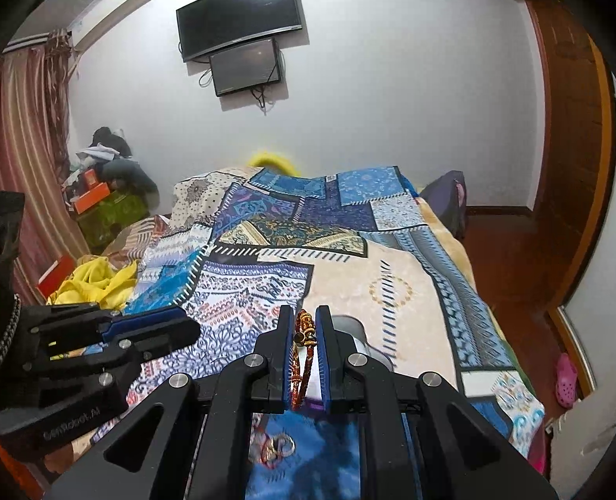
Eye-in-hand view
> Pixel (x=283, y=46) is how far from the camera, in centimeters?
99.5 centimeters.
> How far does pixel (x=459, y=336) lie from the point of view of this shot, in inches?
8.0 inches.
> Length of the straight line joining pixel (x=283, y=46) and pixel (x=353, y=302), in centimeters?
141.7 centimeters.
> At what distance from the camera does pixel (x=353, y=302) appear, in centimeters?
27.4 centimeters.
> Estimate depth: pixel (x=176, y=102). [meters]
1.181 meters.
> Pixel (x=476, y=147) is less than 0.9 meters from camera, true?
Nope.
